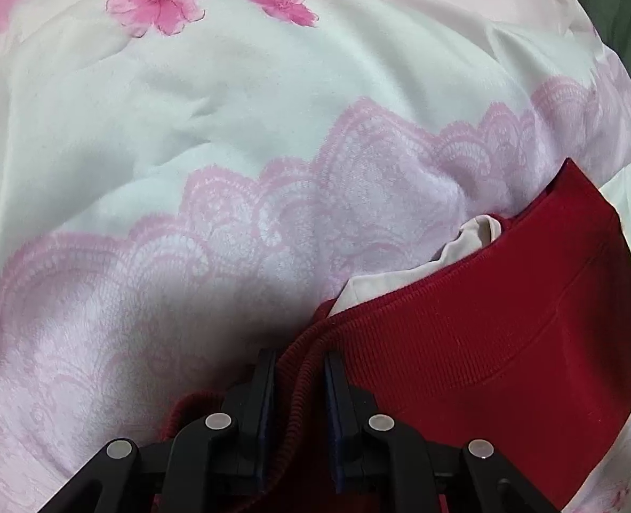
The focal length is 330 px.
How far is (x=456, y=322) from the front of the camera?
0.401ft

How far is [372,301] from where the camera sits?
0.398 ft

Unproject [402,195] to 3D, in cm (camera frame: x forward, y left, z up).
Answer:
(13.5, -3.7, 2.6)

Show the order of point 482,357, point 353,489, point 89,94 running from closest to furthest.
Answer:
point 353,489 → point 89,94 → point 482,357

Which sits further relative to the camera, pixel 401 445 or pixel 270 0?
pixel 270 0

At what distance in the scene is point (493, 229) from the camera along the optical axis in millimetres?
151

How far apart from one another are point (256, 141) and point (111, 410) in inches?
4.75

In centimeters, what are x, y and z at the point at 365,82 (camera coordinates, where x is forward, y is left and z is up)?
(12.2, -2.2, 7.3)

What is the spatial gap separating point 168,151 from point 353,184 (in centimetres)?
7.1

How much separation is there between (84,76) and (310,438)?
15.3cm

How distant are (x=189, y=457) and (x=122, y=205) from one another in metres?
0.090

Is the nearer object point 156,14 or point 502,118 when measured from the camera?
point 156,14

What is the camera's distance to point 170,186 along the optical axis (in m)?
0.108

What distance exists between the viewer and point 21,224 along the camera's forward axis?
82 mm

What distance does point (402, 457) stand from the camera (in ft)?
0.200

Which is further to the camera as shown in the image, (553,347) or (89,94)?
(553,347)

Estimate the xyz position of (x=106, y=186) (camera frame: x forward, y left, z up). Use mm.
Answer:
(102, 77, 27)

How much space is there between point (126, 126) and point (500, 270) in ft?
0.558

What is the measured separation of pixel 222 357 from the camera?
4.52 inches

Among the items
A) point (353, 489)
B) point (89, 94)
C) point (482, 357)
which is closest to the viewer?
point (353, 489)

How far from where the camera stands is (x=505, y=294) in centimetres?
13.3

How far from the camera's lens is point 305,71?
112mm

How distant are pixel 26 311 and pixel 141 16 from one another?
12.7 centimetres
